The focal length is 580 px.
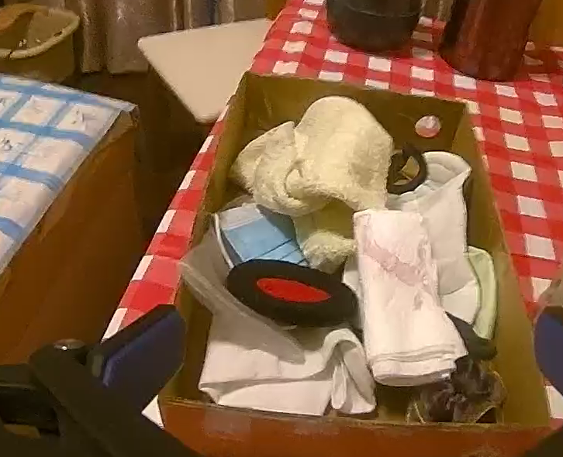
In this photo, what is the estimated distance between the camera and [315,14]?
775 millimetres

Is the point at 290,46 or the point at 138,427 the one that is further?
the point at 290,46

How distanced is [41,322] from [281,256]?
0.66 meters

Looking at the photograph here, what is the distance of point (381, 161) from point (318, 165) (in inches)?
2.46

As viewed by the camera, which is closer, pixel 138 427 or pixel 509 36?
pixel 138 427

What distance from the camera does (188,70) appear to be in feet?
4.21

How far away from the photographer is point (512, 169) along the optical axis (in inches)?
22.14

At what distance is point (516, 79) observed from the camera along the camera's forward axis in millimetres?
696

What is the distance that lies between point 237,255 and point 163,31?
1671mm

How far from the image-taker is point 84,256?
1.05 metres

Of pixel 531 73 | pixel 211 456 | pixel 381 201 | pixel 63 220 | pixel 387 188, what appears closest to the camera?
pixel 211 456

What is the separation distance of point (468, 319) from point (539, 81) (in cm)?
46.3

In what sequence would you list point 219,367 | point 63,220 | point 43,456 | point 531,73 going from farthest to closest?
1. point 63,220
2. point 531,73
3. point 219,367
4. point 43,456

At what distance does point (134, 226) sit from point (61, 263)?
0.32 metres

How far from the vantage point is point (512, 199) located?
1.728ft

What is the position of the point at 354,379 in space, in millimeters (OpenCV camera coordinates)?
(43, 93, 345)

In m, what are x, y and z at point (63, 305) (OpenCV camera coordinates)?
(-0.401, 0.145, 1.002)

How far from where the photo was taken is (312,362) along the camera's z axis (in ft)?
1.17

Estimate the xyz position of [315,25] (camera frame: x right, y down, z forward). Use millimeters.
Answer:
(42, -273, 748)

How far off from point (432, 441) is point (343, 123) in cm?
26.5

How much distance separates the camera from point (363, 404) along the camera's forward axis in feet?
1.14

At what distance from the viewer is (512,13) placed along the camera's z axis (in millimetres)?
630

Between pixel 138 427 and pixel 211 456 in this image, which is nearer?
pixel 138 427
